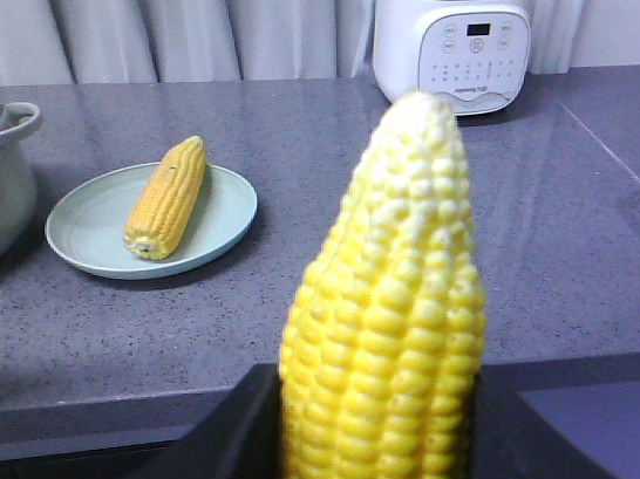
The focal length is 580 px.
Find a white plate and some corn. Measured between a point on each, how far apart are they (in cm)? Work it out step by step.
White plate: at (84, 225), depth ≈ 59.2 cm
Corn: at (162, 210), depth ≈ 55.8 cm
Gap across the image ≈ 9.2 cm
Depth gap = 59.2 - 55.8 = 3.4 cm
Distance = sqrt(gap across the image^2 + depth gap^2) = sqrt(9.2^2 + 3.4^2) = 9.8 cm
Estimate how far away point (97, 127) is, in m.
0.78
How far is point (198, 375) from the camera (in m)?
0.45
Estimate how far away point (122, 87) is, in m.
0.90
